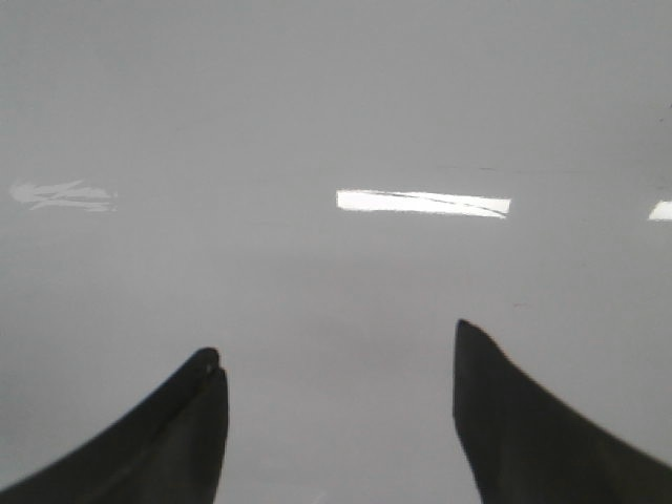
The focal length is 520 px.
Tell me the distance from the camera to the surface at column 405, row 289. Measure in cm. Round it. Digits only. 39
Depth reading at the surface at column 229, row 179 in cm? Round it. Digits only. 40
the depth at the surface at column 297, row 428 in cm? Round it. Digits only. 40
Can you measure the surface at column 467, row 312 to the surface at column 297, row 428 in cm? Round it. Digits only. 16
Distance of the surface at column 467, row 312 from the lens in cm? Round it. Digits only. 38
what is distance of the surface at column 580, row 263 to the camera
Measure in cm. Round it. Digits only. 37
Does the camera see the surface at column 32, row 386 from a shorter distance than the surface at column 629, row 37? Answer yes or no. No
